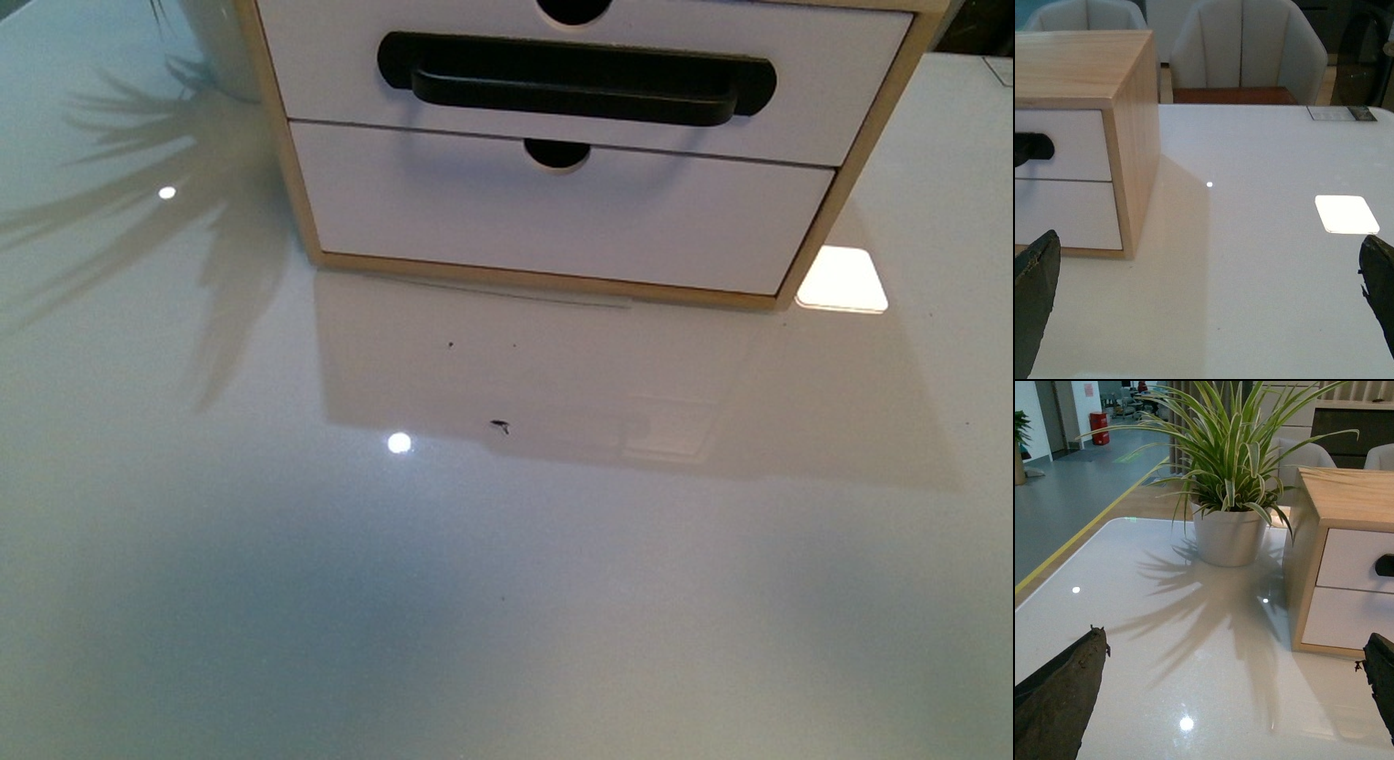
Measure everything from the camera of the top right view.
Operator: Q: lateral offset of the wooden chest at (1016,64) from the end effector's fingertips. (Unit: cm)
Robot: left: 20.1
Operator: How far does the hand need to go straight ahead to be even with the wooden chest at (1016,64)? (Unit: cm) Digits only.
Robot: 35.0
